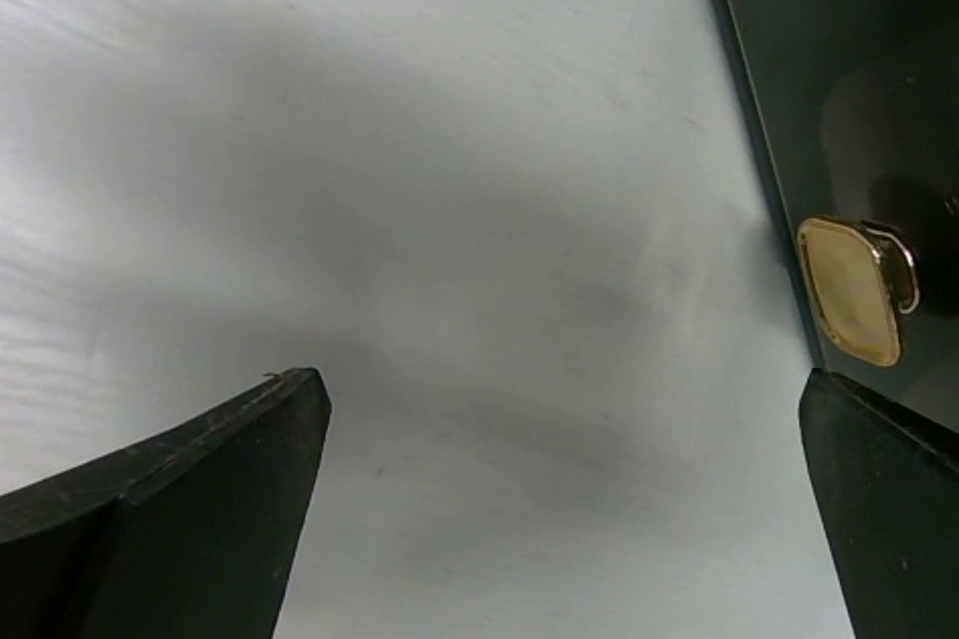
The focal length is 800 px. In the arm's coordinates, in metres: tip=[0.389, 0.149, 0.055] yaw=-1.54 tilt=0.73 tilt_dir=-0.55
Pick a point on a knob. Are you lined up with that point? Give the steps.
Knob: pixel (852, 290)
Where the gripper would land if lowered vertically: (464, 310)
Offset right in the picture ~ 0.083 m
Offset up in the picture ~ 0.004 m
Picture right, in the arm's axes = (cos(yaw), sin(yaw)) = (cos(-1.54), sin(-1.54)) = (0.031, -1.000)
Picture up, in the arm's axes = (-sin(yaw), cos(yaw)) = (1.000, 0.031)
Move = offset right * picture right + offset up * picture up = 0.083 * (0.031, -1.000) + 0.004 * (1.000, 0.031) = (0.007, -0.083) m
Target = tip + move = (0.389, 0.149) + (0.007, -0.083) = (0.396, 0.066) m
Distance to move = sqrt(0.007**2 + (-0.083)**2) = 0.083 m
Lined up (within 0.02 m)? 0.083 >= 0.02, so no
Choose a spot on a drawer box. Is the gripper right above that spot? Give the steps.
Drawer box: pixel (868, 37)
Where the gripper would land if lowered vertically: (464, 310)
Offset right in the picture ~ 0.071 m
Offset up in the picture ~ 0.063 m
Picture right, in the arm's axes = (cos(yaw), sin(yaw)) = (cos(-1.54), sin(-1.54)) = (0.031, -1.000)
Picture up, in the arm's axes = (-sin(yaw), cos(yaw)) = (1.000, 0.031)
Move = offset right * picture right + offset up * picture up = 0.071 * (0.031, -1.000) + 0.063 * (1.000, 0.031) = (0.065, -0.069) m
Target = tip + move = (0.389, 0.149) + (0.065, -0.069) = (0.454, 0.080) m
Distance to move = sqrt(0.065**2 + (-0.069)**2) = 0.095 m
Lined up (within 0.02 m)? 0.095 >= 0.02, so no
